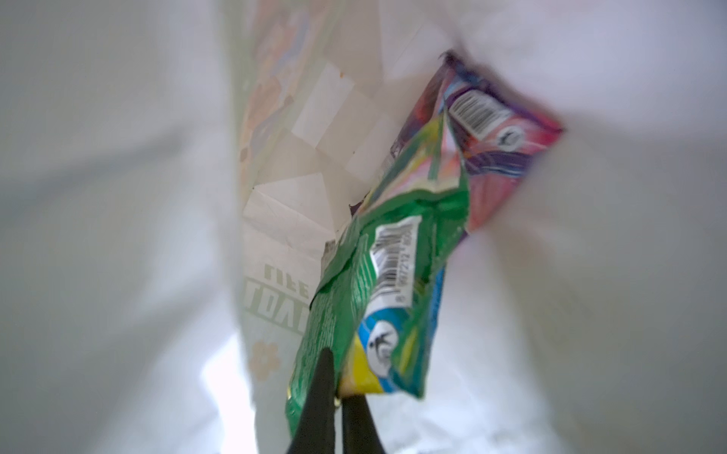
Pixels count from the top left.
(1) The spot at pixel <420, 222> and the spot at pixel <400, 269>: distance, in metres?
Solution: Somewhere around 0.017 metres.
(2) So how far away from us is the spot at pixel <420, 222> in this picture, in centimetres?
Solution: The camera is 8.5 centimetres from the spot at pixel <420, 222>.
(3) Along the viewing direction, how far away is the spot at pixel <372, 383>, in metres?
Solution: Looks like 0.073 metres.
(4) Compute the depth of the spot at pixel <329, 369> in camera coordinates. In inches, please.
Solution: Looks like 3.3 inches.
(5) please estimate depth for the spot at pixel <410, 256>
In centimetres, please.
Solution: Roughly 8.0 centimetres from the viewpoint.
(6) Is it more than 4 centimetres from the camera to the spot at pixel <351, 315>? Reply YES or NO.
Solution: YES
